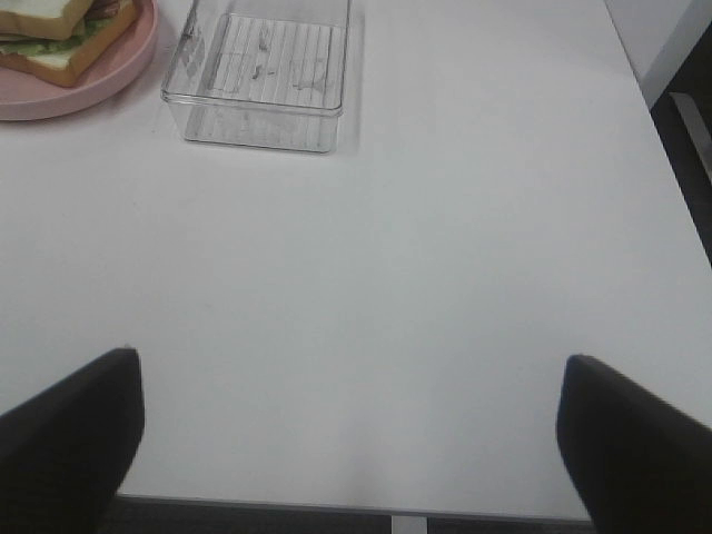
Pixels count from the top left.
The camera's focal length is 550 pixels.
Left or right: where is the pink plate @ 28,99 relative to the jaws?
Left.
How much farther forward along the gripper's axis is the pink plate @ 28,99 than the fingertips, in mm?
Roughly 359 mm ahead of the tips.
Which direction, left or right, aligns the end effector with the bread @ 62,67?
Left for the bread @ 62,67.
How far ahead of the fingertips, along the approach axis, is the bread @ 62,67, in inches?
14.4 in ahead.
